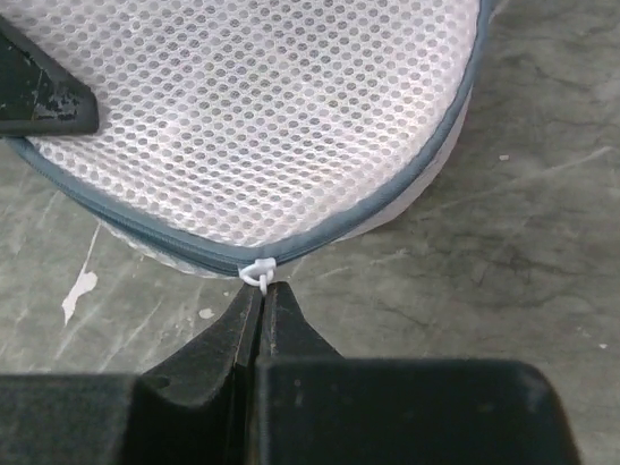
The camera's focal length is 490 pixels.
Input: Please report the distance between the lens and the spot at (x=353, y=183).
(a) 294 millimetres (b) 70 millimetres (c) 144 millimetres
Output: (c) 144 millimetres
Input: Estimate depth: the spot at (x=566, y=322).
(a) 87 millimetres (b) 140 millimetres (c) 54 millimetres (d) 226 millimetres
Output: (d) 226 millimetres
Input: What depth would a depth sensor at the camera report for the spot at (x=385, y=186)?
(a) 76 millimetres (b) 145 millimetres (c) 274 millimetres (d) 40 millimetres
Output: (b) 145 millimetres
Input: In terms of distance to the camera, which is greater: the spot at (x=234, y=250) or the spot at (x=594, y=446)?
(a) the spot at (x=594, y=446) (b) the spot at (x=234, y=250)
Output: (a) the spot at (x=594, y=446)
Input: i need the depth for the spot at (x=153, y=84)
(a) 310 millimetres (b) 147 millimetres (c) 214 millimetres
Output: (b) 147 millimetres
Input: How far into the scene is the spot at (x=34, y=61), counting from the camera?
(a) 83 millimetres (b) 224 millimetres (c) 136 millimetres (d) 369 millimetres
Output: (c) 136 millimetres
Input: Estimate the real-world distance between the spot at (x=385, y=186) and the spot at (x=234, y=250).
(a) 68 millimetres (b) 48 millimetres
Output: (b) 48 millimetres
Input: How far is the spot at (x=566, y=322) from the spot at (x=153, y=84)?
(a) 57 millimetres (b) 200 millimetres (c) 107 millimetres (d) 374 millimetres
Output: (b) 200 millimetres
